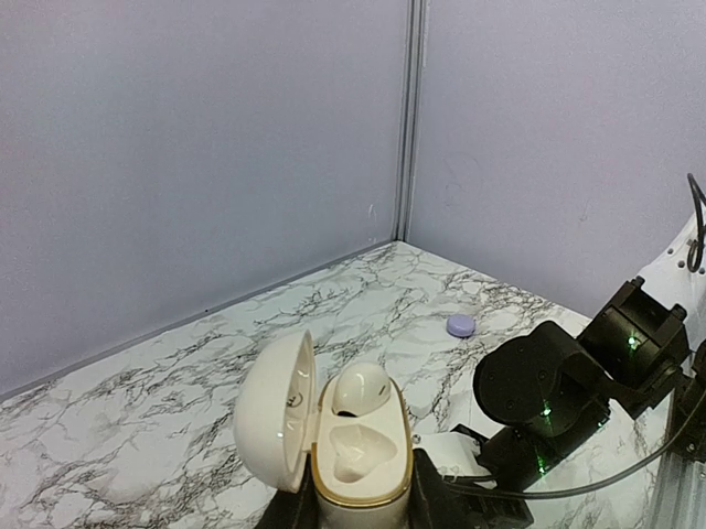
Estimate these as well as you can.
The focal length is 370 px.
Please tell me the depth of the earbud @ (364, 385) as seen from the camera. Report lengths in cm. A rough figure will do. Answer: Around 9 cm
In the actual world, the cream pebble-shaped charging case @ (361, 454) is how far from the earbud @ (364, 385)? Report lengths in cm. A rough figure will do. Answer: Around 2 cm
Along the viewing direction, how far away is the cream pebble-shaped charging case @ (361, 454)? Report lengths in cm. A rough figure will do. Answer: Around 8 cm
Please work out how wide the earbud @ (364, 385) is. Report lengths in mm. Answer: Around 14 mm
